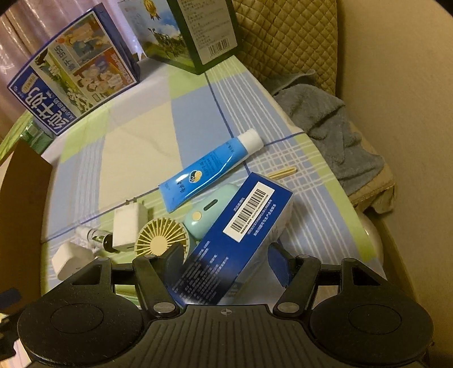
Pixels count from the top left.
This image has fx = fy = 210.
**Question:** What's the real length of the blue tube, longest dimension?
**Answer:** Approximately 14.0 centimeters.

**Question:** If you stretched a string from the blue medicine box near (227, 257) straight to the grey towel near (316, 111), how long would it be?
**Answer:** Roughly 51.6 centimeters in a straight line.

